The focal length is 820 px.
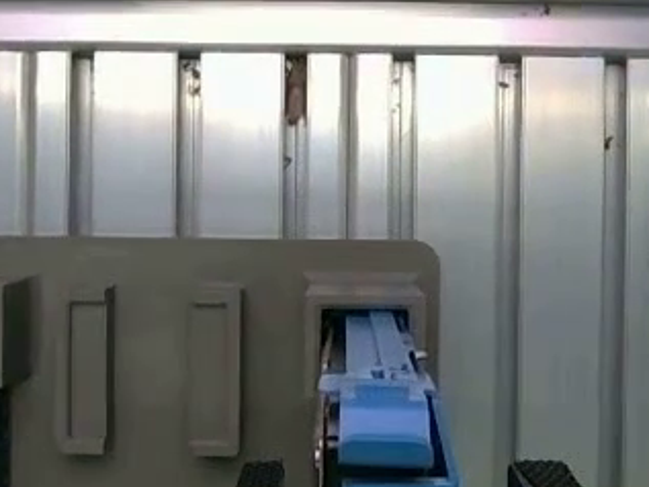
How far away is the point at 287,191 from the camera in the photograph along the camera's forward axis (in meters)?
0.308

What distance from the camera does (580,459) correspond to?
12.15 inches

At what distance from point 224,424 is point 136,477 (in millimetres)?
40

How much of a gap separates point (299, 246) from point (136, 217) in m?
0.063

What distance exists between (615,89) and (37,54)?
0.218 meters

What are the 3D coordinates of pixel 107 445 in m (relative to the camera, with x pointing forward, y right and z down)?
(0.301, -0.078, 0.072)

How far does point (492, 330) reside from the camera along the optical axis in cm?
30.6

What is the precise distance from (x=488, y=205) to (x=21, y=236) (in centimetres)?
17.2

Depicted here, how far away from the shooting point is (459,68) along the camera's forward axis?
11.80 inches

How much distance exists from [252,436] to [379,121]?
0.407 ft

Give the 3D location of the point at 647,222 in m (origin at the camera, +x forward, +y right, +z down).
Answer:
(0.302, 0.122, -0.008)

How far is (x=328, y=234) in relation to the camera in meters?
0.304

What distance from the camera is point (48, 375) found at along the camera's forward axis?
0.988 feet

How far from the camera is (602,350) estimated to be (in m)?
0.307

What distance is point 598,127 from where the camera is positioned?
0.300 meters

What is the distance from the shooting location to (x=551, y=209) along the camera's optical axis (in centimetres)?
30.3

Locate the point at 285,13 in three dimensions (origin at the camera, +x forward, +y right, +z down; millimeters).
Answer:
(300, -15, -86)

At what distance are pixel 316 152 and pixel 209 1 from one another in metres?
0.070
